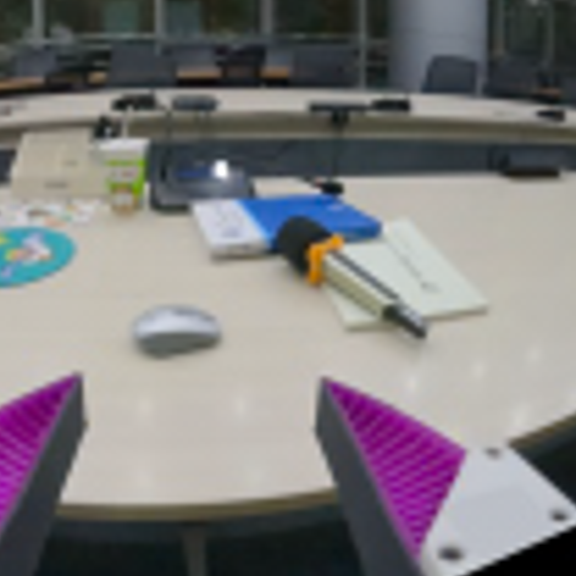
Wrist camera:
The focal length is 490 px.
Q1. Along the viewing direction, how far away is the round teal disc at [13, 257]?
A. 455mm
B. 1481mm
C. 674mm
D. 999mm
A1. C

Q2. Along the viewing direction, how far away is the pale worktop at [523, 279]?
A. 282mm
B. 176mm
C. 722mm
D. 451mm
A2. C

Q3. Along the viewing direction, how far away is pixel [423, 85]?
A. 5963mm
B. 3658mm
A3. B

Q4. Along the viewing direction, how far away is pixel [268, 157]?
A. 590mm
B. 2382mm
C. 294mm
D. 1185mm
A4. B

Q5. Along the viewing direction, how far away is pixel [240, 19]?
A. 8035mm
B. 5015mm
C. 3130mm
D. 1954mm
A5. B

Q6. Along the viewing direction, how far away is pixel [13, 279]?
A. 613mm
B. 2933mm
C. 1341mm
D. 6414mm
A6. A

